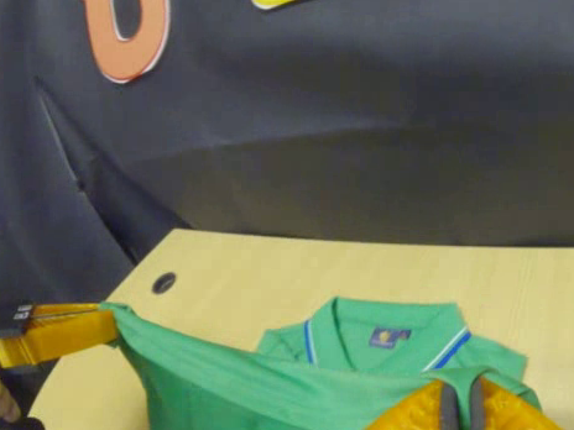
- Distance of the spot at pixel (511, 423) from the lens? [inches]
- Maybe 3.4 in.
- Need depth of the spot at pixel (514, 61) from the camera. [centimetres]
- Approximately 26.0 cm.
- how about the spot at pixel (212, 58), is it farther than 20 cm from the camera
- Yes
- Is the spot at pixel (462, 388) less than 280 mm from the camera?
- Yes
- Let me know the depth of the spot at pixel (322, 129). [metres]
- 0.429 m from the camera.
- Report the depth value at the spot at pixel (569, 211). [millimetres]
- Looks like 322 mm.
